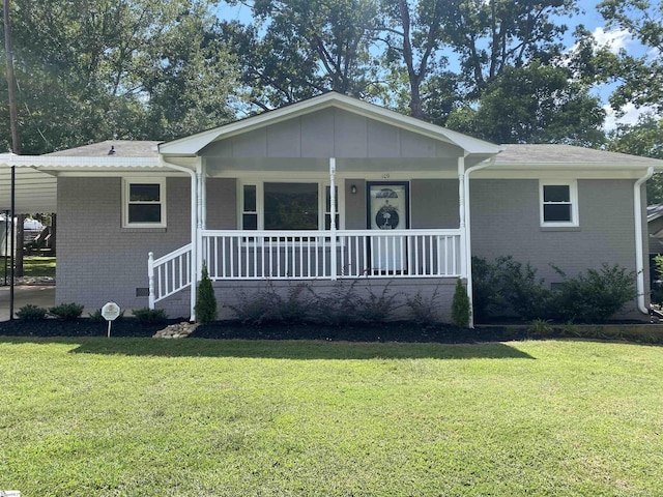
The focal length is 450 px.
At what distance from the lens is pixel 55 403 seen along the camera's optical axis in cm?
408

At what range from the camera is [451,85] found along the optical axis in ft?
83.5

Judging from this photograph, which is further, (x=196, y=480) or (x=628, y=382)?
(x=628, y=382)

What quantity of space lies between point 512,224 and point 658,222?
7218 mm

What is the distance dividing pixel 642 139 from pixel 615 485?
24.6 metres

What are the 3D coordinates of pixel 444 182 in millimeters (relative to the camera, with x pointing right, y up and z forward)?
(2529, 1466, 10016)

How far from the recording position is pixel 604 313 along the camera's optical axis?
8.47m

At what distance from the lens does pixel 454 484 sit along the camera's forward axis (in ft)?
9.27

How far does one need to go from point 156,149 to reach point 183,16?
18.1 m

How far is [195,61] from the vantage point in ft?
68.5

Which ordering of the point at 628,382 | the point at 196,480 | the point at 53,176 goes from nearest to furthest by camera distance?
the point at 196,480 → the point at 628,382 → the point at 53,176

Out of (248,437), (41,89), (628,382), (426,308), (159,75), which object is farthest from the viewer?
(159,75)

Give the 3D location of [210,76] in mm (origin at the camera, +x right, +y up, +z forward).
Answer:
(-5759, 8230, 21438)

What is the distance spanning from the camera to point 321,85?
25938 millimetres

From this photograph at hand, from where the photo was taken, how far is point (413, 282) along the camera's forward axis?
26.6ft

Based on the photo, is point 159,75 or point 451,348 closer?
point 451,348

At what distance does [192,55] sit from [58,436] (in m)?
20.8

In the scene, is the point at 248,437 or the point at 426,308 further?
the point at 426,308

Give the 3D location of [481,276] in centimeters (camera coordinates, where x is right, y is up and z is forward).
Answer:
(295, -56, 884)

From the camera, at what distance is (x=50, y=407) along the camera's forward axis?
3973 mm

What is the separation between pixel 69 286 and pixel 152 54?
15102 mm

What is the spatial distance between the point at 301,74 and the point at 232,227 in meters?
18.4

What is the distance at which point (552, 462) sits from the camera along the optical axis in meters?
3.08
